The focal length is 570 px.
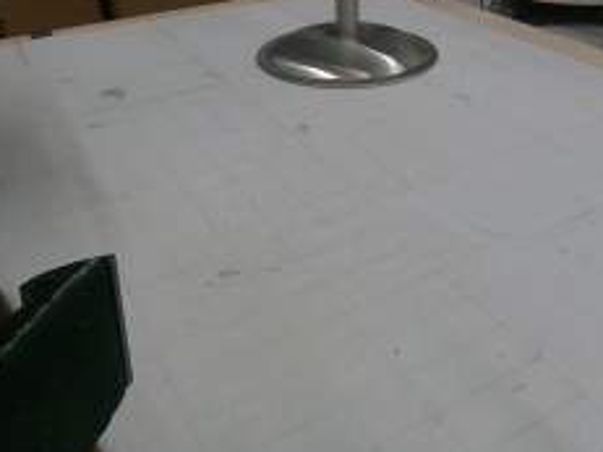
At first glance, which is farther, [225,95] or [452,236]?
[225,95]

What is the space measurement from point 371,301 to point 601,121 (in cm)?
22.9

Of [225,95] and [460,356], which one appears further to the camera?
[225,95]

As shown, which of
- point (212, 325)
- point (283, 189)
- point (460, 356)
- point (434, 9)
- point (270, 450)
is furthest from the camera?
point (434, 9)

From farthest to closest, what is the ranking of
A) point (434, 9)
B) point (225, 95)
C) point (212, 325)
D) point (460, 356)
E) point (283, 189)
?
1. point (434, 9)
2. point (225, 95)
3. point (283, 189)
4. point (212, 325)
5. point (460, 356)

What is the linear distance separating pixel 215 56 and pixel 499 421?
1.322 feet

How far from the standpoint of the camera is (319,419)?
0.606 feet

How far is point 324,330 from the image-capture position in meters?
0.218

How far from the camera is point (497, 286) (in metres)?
0.233

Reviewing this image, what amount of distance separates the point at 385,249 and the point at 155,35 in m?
0.389

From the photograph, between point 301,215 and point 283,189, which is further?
point 283,189

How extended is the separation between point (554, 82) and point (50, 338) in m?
0.425

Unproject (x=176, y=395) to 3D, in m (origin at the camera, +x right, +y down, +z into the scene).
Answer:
(-0.043, 0.059, 0.196)

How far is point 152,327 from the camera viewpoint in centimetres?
22.6

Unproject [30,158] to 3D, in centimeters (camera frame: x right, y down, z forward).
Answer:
(-16.3, -4.0, 35.3)

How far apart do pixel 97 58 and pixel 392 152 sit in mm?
301

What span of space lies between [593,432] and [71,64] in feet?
1.556

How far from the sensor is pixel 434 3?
603mm

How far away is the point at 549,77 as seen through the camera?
42.0cm

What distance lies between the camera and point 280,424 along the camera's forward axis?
0.603ft

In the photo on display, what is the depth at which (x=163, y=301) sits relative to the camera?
23.8 cm

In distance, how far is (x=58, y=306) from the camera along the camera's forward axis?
0.234 ft

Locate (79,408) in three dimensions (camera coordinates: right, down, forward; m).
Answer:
(-0.029, 0.024, 0.074)
